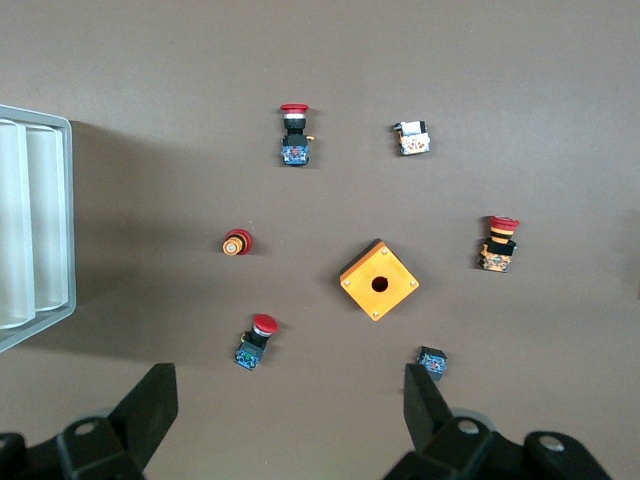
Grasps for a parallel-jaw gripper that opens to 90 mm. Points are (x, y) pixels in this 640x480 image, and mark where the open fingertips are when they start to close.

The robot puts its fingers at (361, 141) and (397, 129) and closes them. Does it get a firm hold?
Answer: No

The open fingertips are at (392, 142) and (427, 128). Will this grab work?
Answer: Yes

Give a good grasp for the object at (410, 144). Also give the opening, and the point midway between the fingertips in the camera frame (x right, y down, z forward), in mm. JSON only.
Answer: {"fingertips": [[390, 143], [431, 133]], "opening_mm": 56, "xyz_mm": [118, -143, 522]}

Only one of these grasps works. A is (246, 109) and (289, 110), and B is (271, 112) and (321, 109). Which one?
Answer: B

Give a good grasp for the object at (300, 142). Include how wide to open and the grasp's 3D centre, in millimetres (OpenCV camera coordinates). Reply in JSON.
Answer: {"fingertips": [[276, 135], [319, 137]], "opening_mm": 57, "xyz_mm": [-34, -146, 525]}

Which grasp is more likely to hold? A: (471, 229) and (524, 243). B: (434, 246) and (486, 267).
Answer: A

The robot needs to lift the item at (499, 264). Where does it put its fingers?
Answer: [[488, 272], [509, 213]]

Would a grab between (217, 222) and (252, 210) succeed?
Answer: No

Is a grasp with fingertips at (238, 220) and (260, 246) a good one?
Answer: No

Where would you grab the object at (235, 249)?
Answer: [[220, 248], [255, 238]]

